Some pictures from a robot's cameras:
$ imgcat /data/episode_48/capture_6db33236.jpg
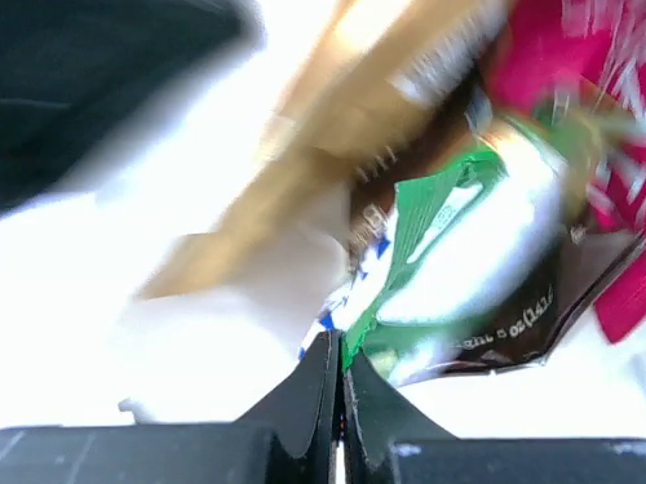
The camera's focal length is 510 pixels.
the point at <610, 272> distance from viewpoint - 21.5 centimetres
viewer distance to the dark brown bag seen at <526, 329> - 22.1 centimetres
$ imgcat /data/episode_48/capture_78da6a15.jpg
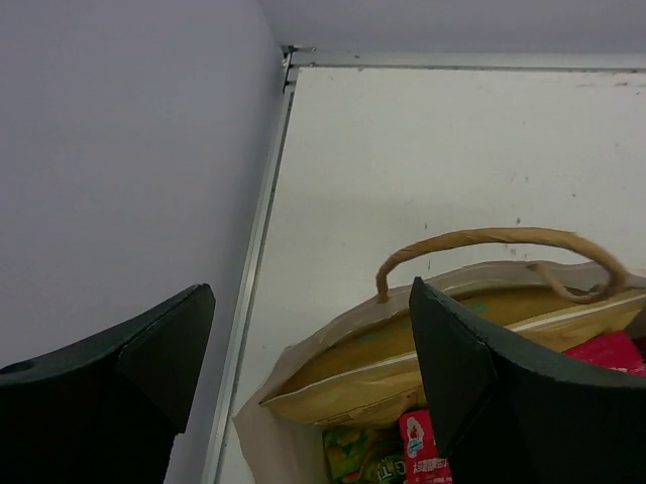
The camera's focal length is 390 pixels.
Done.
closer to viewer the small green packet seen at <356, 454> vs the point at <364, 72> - the small green packet seen at <356, 454>
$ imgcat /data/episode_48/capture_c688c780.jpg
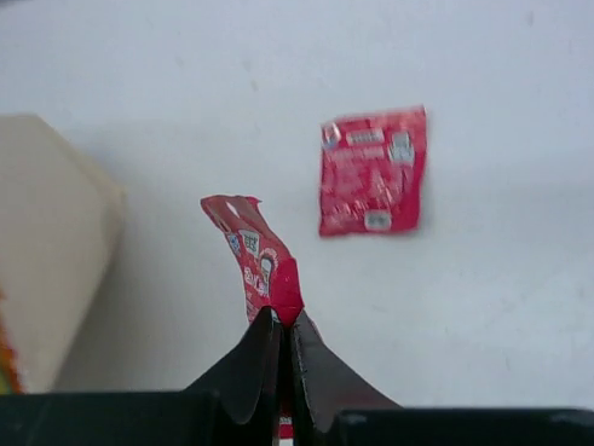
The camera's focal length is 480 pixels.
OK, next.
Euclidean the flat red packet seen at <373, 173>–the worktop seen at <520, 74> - 14.2 centimetres
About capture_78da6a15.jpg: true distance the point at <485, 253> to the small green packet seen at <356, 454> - 26.2 centimetres
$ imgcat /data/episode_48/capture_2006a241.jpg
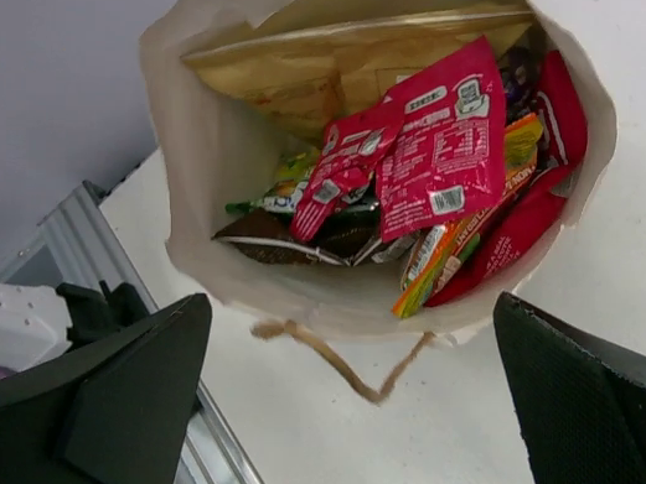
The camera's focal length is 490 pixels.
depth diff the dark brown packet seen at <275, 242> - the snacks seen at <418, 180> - 5.4 centimetres
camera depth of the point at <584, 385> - 8.8 centimetres
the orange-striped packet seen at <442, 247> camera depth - 27.5 centimetres
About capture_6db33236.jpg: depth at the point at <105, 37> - 13.2 centimetres
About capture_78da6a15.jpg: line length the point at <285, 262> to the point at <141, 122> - 24.2 centimetres
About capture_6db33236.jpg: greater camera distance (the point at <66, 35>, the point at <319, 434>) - the point at <66, 35>
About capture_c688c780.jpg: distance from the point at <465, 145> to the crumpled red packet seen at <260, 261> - 29.5 centimetres
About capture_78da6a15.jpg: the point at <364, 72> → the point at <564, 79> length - 25.6 centimetres
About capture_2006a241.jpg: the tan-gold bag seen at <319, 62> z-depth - 30.7 centimetres
